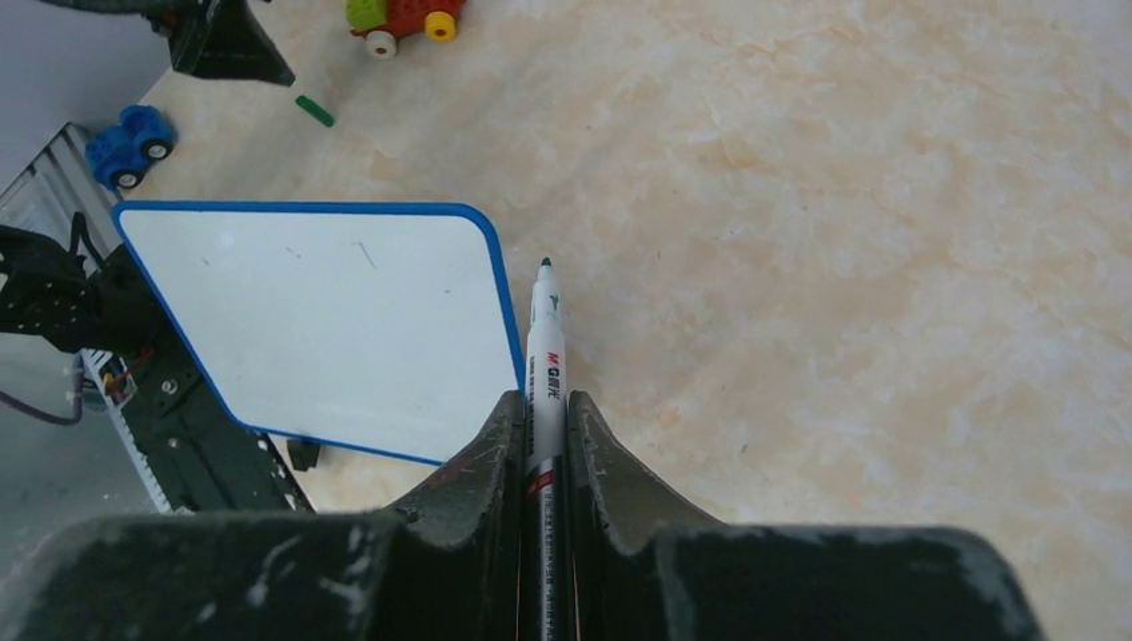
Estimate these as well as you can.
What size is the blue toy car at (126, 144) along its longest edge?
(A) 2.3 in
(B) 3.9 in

B

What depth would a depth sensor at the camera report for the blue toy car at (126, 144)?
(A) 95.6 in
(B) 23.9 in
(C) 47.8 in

B

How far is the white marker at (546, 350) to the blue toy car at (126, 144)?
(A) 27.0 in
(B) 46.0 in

A

